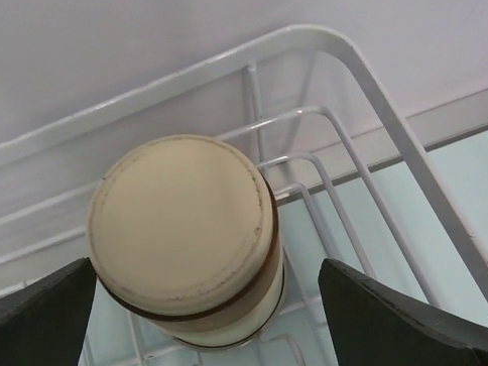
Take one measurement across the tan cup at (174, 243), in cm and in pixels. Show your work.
Actual span ≈ 6.5 cm
Edges: (91, 254), (279, 231)
Span in pixels = √((279 - 91)² + (254 - 231)²) = 189 px
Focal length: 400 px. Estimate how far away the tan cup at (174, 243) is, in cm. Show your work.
Depth = focal length × actual span / span in pixels = 400 × 6.5 / 189 = 13.8 cm
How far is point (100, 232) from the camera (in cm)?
13.8
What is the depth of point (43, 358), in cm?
10.5
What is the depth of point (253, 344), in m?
0.193
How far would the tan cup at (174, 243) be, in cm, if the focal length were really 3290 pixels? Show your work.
Depth = focal length × actual span / span in pixels = 3290 × 6.5 / 189 = 113.1 cm
